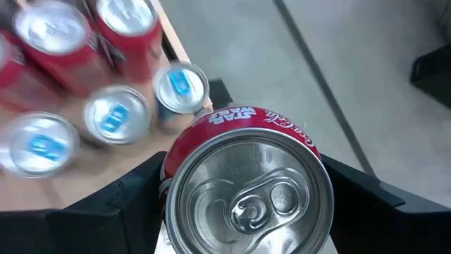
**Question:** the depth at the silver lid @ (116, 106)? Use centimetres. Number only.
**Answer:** 20.5

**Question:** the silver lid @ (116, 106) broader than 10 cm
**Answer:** no

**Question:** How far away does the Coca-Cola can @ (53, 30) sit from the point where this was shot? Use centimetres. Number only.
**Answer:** 21.4

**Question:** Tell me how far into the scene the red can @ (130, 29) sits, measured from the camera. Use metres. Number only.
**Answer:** 0.235

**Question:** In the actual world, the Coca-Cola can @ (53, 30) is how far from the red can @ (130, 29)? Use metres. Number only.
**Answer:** 0.069

